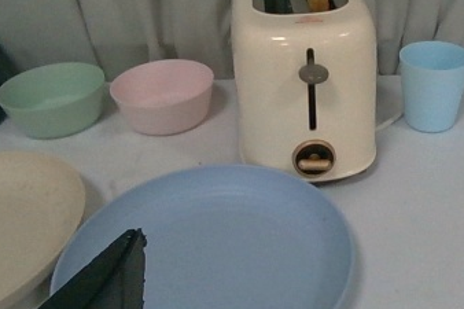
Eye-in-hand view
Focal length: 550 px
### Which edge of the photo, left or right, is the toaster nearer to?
Right

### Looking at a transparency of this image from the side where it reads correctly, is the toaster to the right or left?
Right

